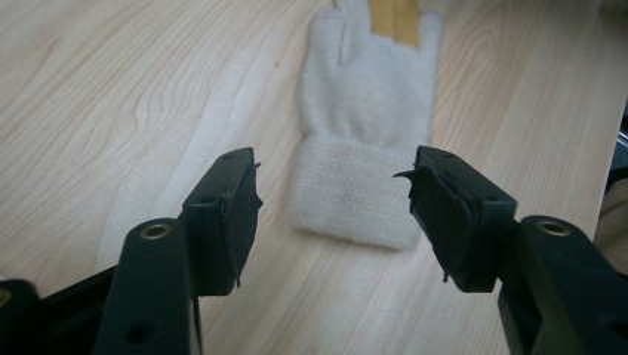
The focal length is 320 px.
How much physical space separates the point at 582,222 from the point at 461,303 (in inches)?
4.19

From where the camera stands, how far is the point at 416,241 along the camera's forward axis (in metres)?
0.19

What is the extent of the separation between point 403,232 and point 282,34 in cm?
15.8

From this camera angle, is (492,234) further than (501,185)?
No

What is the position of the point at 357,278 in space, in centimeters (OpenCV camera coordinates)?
(2.4, 5.6, 17.7)

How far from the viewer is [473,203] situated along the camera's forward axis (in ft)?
0.26

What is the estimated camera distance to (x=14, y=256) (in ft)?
0.52

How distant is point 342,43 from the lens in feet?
0.76

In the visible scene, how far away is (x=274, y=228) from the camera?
179mm

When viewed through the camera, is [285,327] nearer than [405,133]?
Yes

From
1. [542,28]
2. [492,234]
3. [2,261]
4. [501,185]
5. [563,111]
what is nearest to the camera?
[492,234]

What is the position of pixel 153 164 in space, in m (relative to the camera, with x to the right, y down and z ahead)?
(-0.092, -0.007, 0.182)

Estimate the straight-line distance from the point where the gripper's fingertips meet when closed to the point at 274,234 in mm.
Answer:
83

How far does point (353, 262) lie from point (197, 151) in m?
0.11

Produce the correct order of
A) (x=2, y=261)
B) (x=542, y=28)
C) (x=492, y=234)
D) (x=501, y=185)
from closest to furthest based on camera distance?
(x=492, y=234) → (x=2, y=261) → (x=501, y=185) → (x=542, y=28)

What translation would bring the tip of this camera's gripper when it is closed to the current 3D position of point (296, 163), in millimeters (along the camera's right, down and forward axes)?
(-15, -4, 78)

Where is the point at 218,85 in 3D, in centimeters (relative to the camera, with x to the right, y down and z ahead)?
(-6.1, -5.9, 20.6)

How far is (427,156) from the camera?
0.340ft

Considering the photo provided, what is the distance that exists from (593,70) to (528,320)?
0.29 m

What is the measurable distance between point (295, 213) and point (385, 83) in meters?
0.11

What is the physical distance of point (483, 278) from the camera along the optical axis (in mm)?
82

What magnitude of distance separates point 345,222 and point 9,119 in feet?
0.65

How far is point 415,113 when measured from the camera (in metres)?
0.21

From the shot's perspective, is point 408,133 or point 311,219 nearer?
point 311,219

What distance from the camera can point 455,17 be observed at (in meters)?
0.26

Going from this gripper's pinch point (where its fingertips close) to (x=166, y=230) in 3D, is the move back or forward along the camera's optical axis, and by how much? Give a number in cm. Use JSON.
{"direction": "back", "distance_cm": 3.6}

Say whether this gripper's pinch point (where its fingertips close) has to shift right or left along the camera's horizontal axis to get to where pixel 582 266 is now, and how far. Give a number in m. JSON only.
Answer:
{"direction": "right", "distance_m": 0.046}
